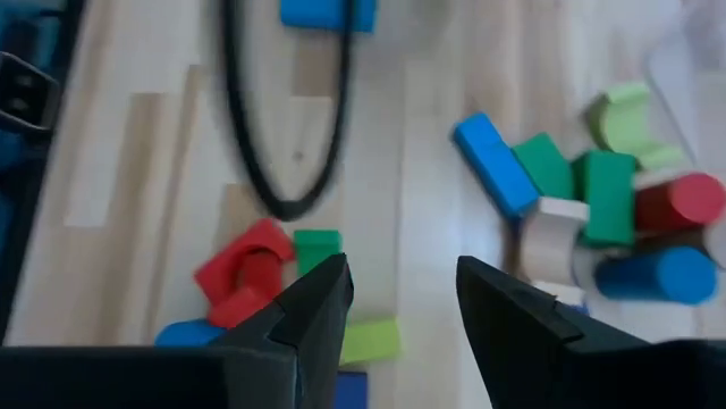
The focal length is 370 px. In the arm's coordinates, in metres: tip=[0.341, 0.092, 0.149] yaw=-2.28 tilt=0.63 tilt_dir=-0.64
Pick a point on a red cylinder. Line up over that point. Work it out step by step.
Red cylinder: at (678, 205)
Where the gripper would land: (396, 291)
Offset right in the picture: about 0.156 m
Offset up in the picture: about 0.043 m
Picture right, in the arm's axes = (cos(yaw), sin(yaw)) = (cos(-2.28), sin(-2.28)) = (-0.651, -0.759)
Picture up, in the arm's axes = (-sin(yaw), cos(yaw)) = (0.759, -0.651)
Move = offset right * picture right + offset up * picture up = 0.156 * (-0.651, -0.759) + 0.043 * (0.759, -0.651) = (-0.069, -0.146) m
New position = tip + move = (0.341, 0.092) + (-0.069, -0.146) = (0.272, -0.054) m
Length of the move = sqrt((-0.069)^2 + (-0.146)^2) = 0.161 m
Already lined up (within 0.02 m)? 0.161 >= 0.02, so no
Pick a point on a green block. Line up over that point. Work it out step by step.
Green block: at (542, 160)
Where the gripper would land: (396, 291)
Offset right in the picture: about 0.104 m
Offset up in the picture: about 0.088 m
Picture right, in the arm's axes = (cos(yaw), sin(yaw)) = (cos(-2.28), sin(-2.28)) = (-0.651, -0.759)
Picture up, in the arm's axes = (-sin(yaw), cos(yaw)) = (0.759, -0.651)
Move = offset right * picture right + offset up * picture up = 0.104 * (-0.651, -0.759) + 0.088 * (0.759, -0.651) = (-0.001, -0.136) m
New position = tip + move = (0.341, 0.092) + (-0.001, -0.136) = (0.340, -0.044) m
Length of the move = sqrt((-0.001)^2 + (-0.136)^2) = 0.136 m
Already lined up (within 0.02 m)? 0.136 >= 0.02, so no
